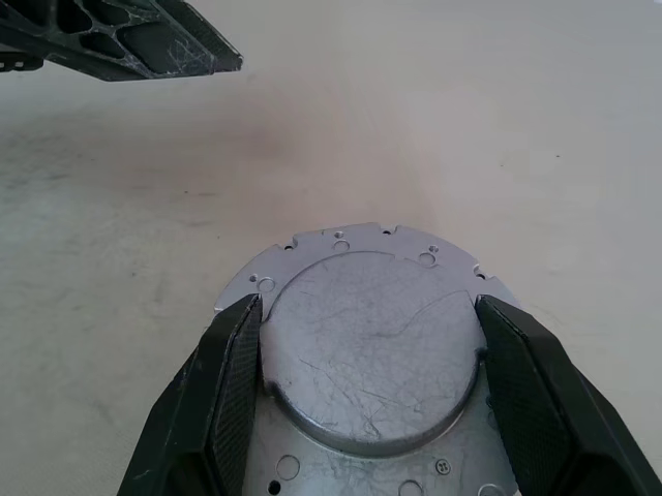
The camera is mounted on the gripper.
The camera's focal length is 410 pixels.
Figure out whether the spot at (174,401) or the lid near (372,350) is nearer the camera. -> The spot at (174,401).
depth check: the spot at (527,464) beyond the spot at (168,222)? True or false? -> False.
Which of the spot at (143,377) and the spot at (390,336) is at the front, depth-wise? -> The spot at (390,336).
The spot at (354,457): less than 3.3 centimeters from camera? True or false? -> False.
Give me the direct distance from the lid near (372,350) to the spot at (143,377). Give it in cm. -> 7.7 centimeters.
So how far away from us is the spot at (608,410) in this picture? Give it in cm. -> 6.6 centimeters.
